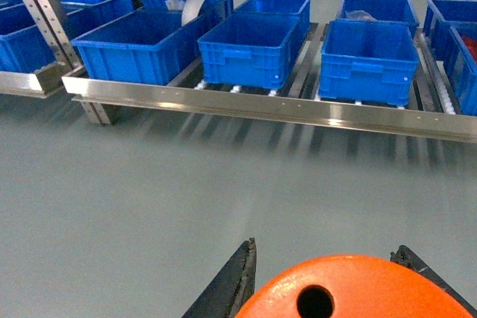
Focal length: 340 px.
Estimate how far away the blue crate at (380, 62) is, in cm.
110.9
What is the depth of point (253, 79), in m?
1.317
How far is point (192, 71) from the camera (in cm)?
143.4
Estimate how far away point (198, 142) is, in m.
1.627
